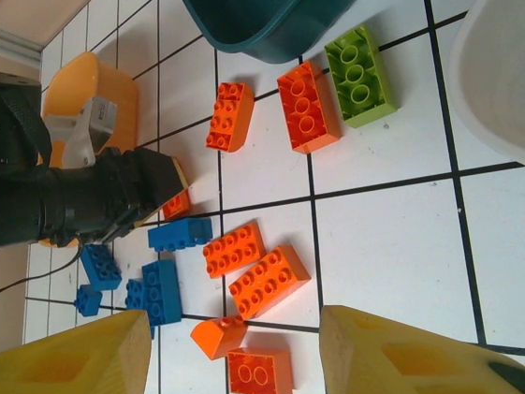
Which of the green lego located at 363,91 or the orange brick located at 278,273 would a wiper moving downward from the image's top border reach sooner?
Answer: The green lego
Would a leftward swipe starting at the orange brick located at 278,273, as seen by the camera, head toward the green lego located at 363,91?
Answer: No
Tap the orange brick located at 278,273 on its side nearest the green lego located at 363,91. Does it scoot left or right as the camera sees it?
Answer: Left
